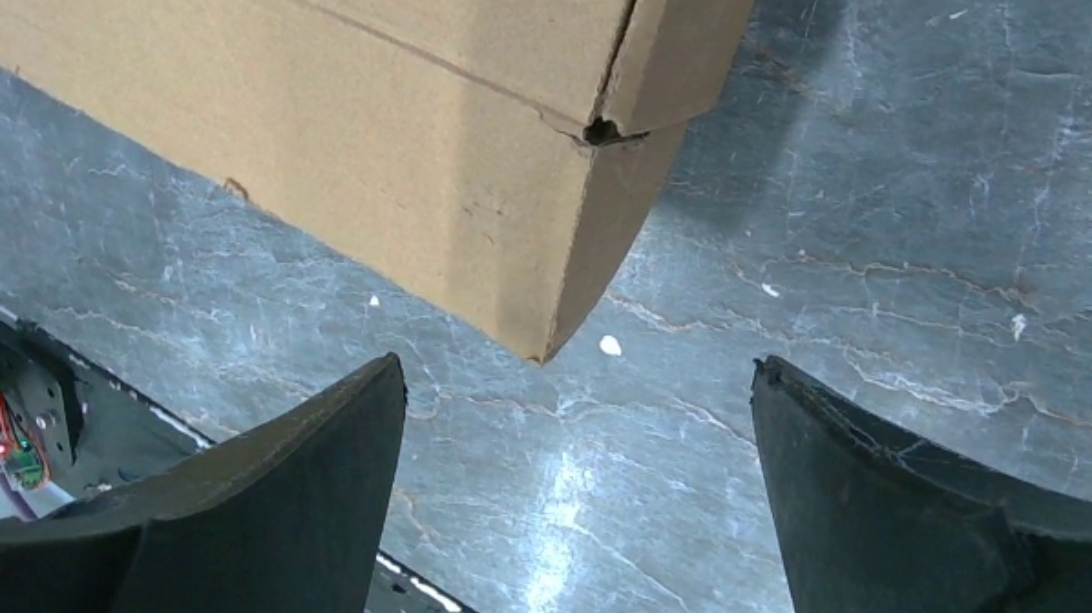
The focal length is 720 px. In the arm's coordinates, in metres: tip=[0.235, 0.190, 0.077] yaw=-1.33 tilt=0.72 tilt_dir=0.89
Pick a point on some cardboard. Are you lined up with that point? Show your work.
Cardboard: at (448, 59)
Spot straight below the gripper: (687, 284)
Error right in the image ≈ -0.030 m
Error up in the image ≈ 0.063 m
Image right, in the arm's axes = (cos(yaw), sin(yaw)) = (cos(-1.33), sin(-1.33)) = (0.238, -0.971)
Image up, in the arm's axes = (-sin(yaw), cos(yaw)) = (0.971, 0.238)
Move = error right × image right + error up × image up = -0.030 × (0.238, -0.971) + 0.063 × (0.971, 0.238) = (0.054, 0.044) m
Goal = tip + move = (0.235, 0.190) + (0.054, 0.044) = (0.289, 0.234) m
Distance to move = √(0.054² + 0.044²) = 0.070 m
Lined up (within 0.02 m)? 0.070 ≥ 0.02, so no
